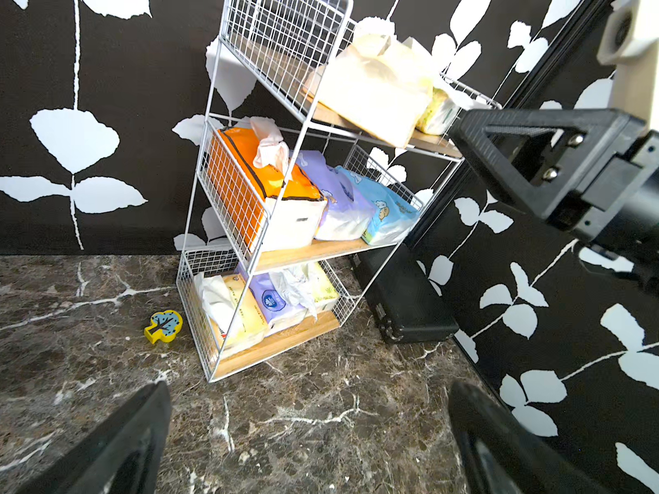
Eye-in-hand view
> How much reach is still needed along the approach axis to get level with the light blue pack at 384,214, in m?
~0.335 m
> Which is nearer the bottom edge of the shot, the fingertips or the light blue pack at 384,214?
the fingertips
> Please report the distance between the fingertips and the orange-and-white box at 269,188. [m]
~0.230 m
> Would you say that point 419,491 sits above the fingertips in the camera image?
no
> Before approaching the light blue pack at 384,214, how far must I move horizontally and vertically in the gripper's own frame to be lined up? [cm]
10.7 cm to the right; 7.2 cm down
